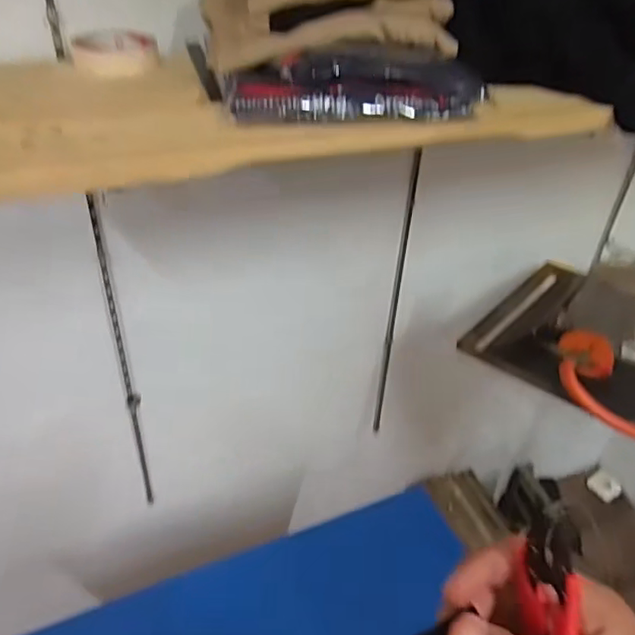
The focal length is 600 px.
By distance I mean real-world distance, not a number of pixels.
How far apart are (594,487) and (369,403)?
1059mm

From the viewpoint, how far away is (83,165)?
0.457 m

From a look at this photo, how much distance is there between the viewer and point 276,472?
4.377ft

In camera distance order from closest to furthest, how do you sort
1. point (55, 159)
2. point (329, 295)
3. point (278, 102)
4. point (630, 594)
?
point (55, 159)
point (278, 102)
point (329, 295)
point (630, 594)

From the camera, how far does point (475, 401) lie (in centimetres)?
155.6

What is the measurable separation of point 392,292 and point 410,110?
1.987ft

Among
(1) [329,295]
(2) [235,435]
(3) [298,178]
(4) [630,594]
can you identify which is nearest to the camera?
(3) [298,178]

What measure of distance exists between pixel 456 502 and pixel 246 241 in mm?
844

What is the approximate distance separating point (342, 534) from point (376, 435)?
1.366ft

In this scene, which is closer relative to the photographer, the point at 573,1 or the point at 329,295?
the point at 573,1

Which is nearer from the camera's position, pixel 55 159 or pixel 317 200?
pixel 55 159

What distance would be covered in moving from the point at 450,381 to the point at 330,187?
660mm

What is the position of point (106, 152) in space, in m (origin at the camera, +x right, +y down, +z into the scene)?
(-0.168, -0.132, 0.476)

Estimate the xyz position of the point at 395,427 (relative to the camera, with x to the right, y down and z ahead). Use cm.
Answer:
(17.9, 25.3, 137.3)

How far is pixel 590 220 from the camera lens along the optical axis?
125.7cm

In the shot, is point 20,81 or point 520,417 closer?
point 20,81

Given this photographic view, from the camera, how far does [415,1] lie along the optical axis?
1.867 ft

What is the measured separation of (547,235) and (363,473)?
67.5 centimetres

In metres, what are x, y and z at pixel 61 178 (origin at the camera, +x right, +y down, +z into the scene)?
(-0.190, -0.103, 0.442)

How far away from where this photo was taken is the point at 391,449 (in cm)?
139.6

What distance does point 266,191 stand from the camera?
1003 mm

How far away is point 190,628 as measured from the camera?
2.877ft

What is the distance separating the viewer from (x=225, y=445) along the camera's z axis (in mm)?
1257
